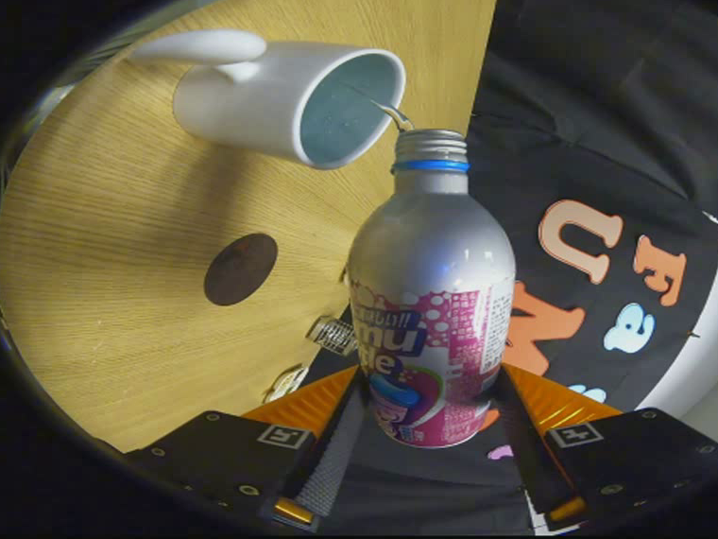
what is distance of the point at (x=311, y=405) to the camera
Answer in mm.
110
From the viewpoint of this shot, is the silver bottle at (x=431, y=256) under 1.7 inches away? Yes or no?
No
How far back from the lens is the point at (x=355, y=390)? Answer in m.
0.126
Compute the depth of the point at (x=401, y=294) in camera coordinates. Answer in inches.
4.0
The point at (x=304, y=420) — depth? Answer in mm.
98
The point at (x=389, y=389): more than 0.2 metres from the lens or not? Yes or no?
No
